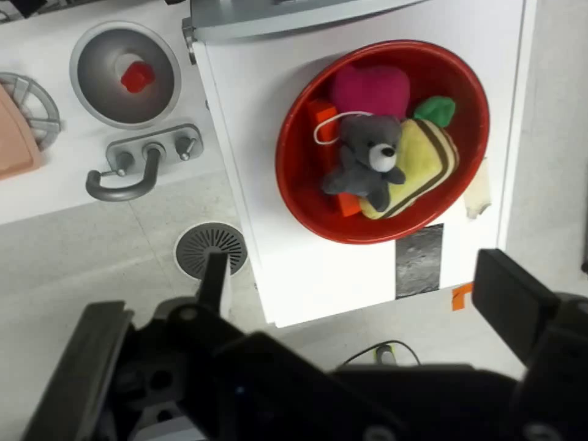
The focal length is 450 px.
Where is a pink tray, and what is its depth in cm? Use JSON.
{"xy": [5, 147], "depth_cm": 69.2}
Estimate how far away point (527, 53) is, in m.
0.35
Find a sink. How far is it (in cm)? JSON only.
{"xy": [84, 101], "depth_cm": 69.2}
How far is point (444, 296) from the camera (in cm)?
158.5
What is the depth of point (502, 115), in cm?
37.5
